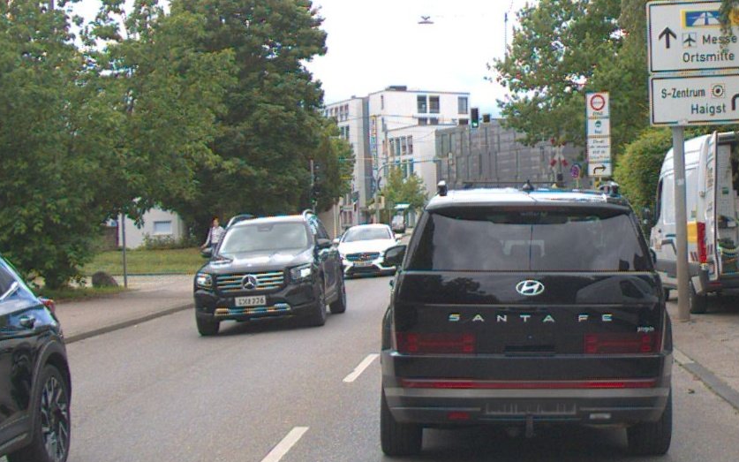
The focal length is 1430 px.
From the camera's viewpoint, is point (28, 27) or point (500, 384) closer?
point (500, 384)

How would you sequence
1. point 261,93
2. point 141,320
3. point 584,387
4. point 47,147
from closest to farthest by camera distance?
point 584,387 < point 141,320 < point 47,147 < point 261,93

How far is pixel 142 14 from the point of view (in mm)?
32728

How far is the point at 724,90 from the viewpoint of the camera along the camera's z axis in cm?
2006

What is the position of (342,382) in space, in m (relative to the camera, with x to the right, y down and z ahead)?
(-0.25, 1.36, 13.50)

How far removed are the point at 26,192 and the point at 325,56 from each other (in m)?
29.3

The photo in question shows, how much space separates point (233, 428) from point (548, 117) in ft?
162

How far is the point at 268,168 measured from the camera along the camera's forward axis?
57512mm

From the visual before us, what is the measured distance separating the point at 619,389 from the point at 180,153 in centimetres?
2766

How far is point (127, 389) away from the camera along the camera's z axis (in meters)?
14.1

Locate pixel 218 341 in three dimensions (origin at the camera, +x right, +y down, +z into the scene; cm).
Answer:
(-202, 143, 1970)

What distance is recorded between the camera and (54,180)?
30461 millimetres

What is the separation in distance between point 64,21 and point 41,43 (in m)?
0.84

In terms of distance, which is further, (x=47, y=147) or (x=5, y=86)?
(x=47, y=147)

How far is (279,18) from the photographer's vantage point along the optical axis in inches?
2236

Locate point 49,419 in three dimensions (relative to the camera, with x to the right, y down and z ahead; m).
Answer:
(-1.87, 1.05, 8.70)

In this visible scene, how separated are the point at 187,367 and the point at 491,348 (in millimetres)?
8227

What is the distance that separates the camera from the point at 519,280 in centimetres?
833

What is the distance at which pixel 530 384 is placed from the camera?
27.2 ft

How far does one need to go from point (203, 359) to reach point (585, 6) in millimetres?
46054

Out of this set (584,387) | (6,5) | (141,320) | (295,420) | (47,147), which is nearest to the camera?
(584,387)

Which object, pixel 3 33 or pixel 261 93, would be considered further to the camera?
pixel 261 93

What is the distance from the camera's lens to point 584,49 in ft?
193
